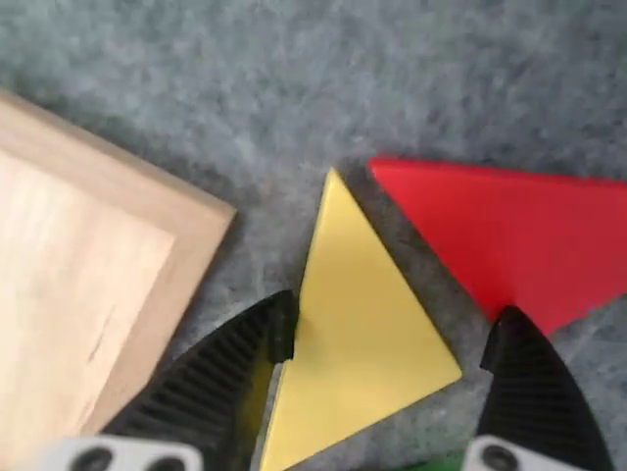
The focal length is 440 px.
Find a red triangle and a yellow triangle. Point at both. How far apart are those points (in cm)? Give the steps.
Red triangle: pixel (500, 236), depth ~ 11.0 cm
Yellow triangle: pixel (343, 285), depth ~ 11.0 cm
Offset across the image ~ 4.0 cm
Depth offset = 11.0 - 11.0 = 0.0 cm
Straight-line distance = sqrt(offset across the image**2 + depth offset**2) = sqrt(4.0**2 + 0.0**2) = 4.0 cm
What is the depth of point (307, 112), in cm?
10.6
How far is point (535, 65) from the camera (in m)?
0.10
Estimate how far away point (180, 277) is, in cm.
10.9
